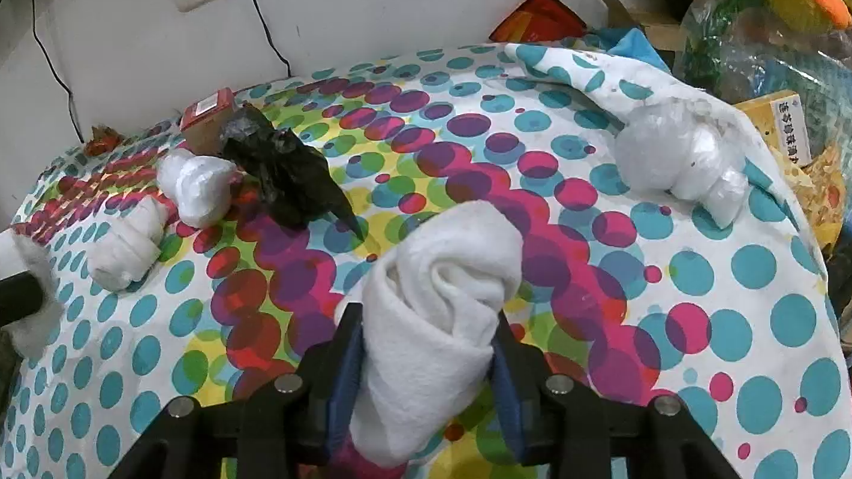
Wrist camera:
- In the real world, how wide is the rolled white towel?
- ~3.7 centimeters.
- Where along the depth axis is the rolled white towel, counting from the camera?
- ~9.2 centimeters.
